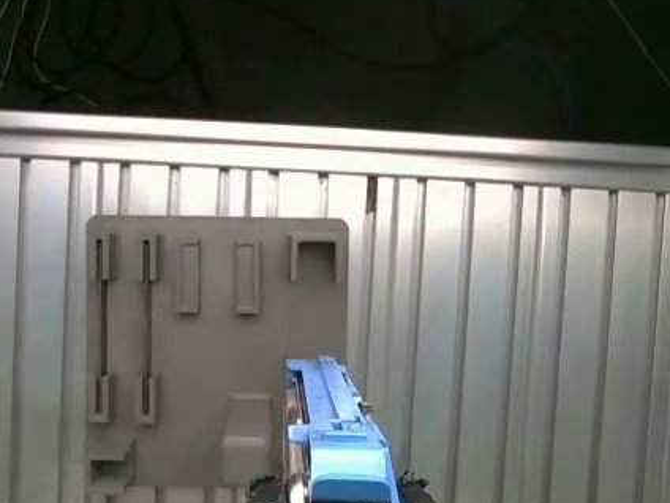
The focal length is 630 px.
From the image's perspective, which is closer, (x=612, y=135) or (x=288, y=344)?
(x=288, y=344)

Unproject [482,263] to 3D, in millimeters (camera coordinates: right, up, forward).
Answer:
(120, -10, 519)

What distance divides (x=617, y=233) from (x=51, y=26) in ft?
4.001

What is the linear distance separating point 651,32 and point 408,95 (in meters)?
0.535

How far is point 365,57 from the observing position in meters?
1.321

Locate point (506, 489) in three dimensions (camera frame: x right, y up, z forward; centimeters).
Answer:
(14.2, -19.7, 52.3)

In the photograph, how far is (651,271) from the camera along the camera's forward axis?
1.744 feet

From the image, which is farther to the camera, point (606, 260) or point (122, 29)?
point (122, 29)

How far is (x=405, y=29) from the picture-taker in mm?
1325

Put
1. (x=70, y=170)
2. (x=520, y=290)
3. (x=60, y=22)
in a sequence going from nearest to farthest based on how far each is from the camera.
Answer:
(x=70, y=170) < (x=520, y=290) < (x=60, y=22)

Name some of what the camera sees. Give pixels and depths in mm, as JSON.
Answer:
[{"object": "grey fixture plate", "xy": [214, 337], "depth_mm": 490}, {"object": "disk", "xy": [343, 487], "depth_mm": 135}, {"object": "ribbed metal table", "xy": [575, 351], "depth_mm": 527}]

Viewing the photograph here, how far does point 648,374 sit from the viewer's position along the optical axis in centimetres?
53.2

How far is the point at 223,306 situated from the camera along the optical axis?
1.606 ft

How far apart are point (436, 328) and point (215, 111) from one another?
926 mm

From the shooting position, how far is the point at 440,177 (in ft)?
1.695

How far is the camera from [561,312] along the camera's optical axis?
0.525m

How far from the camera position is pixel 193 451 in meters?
0.492

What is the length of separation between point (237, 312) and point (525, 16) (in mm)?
1122
